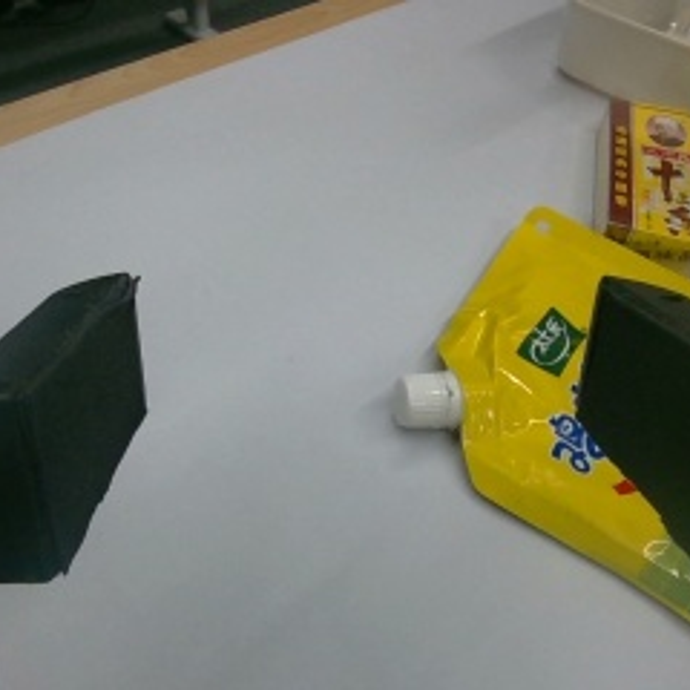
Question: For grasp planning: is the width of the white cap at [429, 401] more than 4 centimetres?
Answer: No.

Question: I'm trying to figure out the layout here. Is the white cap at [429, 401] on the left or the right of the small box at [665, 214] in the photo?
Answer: left

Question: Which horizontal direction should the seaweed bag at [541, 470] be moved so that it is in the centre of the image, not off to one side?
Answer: left

